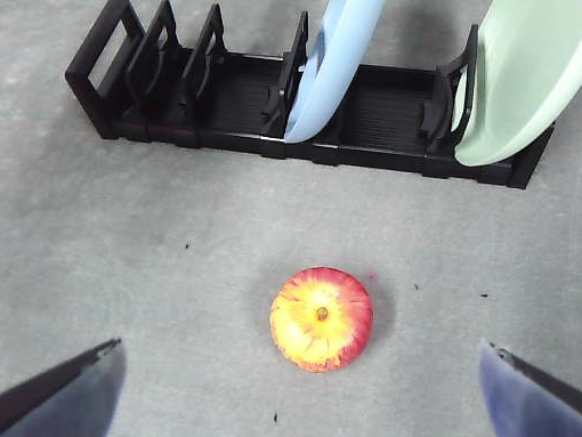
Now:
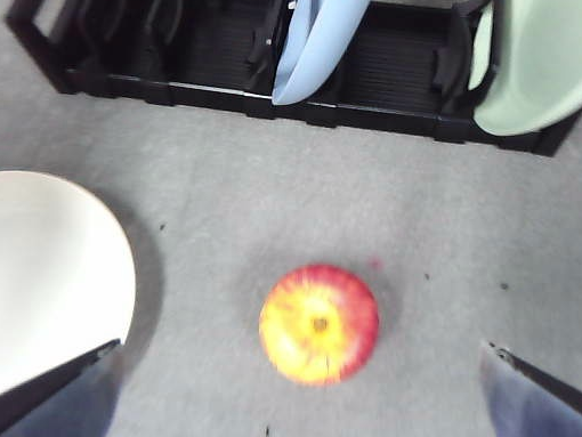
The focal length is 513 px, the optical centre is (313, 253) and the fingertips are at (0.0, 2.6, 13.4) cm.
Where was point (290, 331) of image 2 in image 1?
[296, 319]
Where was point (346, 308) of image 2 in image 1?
[344, 299]
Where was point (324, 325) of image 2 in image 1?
[325, 314]
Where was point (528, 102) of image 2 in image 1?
[499, 139]
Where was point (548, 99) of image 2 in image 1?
[512, 133]
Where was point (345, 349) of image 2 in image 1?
[343, 333]
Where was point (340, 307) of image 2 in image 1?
[339, 298]
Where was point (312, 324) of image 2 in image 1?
[315, 313]
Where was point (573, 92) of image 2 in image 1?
[529, 125]
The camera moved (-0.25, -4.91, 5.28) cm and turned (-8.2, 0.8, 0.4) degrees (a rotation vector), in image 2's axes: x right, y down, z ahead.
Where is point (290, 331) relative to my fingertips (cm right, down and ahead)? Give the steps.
In image 1: (296, 319)
Lens distortion: small
With the camera's turn undone = (296, 319) rotated by (8.2, -0.8, -0.4) degrees = (289, 245)
Parallax in y = 245 - 331 = -86 px
Pixels from centre = 245 - 253 = -8 px
Depth = (focal length * move down - pixels from centre * move ahead) / parallax = (513 * (-4.91) - (-8) * 5.28) / (-86) = (-2518.83 - (-42.24)) / (-86) = -2476.59 / (-86) = 28.8 cm
Right of the camera = (x - centre x) * depth / focal length = (290 - 313) * 28.8 / 513 = -1.3 cm
Down from the camera = (y - centre y) * depth / focal length = (331 - 253) * 28.8 / 513 = 4.4 cm
From the fingertips = (right, down, depth) - fingertips = (-1.3, 4.4, 28.8) - (0.0, 2.6, 13.4) = (-1.3, 1.8, 15.4) cm
Is that point where the fingertips would close? no
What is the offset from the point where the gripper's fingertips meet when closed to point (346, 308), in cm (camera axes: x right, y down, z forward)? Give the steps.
In image 1: (344, 299)
Lens distortion: small
With the camera's turn undone = (344, 299) rotated by (8.2, -0.8, -0.4) degrees = (337, 225)
Parallax in y = 225 - 308 = -83 px
Pixels from centre = 225 - 253 = -28 px
Depth = (focal length * move down - pixels from centre * move ahead) / parallax = (513 * (-4.91) - (-28) * 5.28) / (-83) = (-2518.83 - (-147.84)) / (-83) = -2370.99 / (-83) = 28.6 cm
Right of the camera = (x - centre x) * depth / focal length = (346 - 313) * 28.6 / 513 = 1.8 cm
Down from the camera = (y - centre y) * depth / focal length = (308 - 253) * 28.6 / 513 = 3.1 cm
From the fingertips = (right, down, depth) - fingertips = (1.8, 3.1, 28.6) - (0.0, 2.6, 13.4) = (1.8, 0.5, 15.2) cm
Is that point where the fingertips would close? no
